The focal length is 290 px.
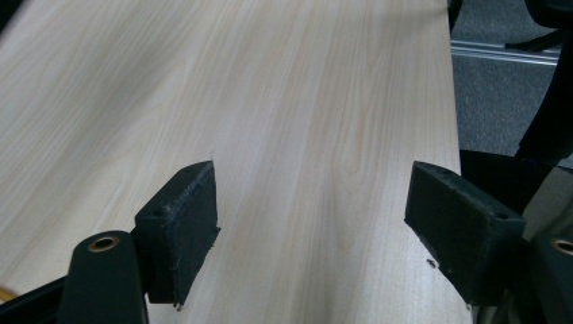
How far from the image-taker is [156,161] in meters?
0.22

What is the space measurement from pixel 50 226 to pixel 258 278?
146 mm

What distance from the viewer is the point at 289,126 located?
0.741 ft

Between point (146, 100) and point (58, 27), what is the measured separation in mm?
173

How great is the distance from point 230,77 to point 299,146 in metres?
0.10

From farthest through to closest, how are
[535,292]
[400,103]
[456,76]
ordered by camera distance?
[456,76] > [400,103] > [535,292]

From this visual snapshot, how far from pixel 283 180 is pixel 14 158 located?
8.30 inches

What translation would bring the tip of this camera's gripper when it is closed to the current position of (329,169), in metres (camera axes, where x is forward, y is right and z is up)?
(0.090, 0.020, 0.002)

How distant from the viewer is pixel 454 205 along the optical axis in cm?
7.9

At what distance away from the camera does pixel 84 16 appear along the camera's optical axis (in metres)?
0.33

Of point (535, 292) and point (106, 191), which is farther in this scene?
point (106, 191)

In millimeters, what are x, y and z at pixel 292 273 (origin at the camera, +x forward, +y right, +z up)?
(170, 3, -64)

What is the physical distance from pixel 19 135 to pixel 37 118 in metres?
0.02

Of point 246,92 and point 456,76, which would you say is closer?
point 246,92

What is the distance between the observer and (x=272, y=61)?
266 mm

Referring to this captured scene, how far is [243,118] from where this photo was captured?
233 mm

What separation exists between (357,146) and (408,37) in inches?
5.32

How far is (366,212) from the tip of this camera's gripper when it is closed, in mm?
87

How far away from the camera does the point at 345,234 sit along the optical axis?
7.06 inches

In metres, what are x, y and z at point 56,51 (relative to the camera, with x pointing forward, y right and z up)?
(0.294, -0.233, 0.112)

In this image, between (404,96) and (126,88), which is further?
(126,88)

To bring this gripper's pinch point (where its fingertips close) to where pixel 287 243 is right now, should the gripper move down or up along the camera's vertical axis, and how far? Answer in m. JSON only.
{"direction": "down", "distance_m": 0.042}

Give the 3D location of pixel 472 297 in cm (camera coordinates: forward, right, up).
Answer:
(7.2, 4.6, -3.4)

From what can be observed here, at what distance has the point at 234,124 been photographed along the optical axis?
0.754 ft

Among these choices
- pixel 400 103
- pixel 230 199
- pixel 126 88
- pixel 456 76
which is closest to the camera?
pixel 230 199

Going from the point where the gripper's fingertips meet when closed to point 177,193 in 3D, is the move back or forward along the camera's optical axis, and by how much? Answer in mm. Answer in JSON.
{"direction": "back", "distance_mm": 35}

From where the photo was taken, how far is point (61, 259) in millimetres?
182
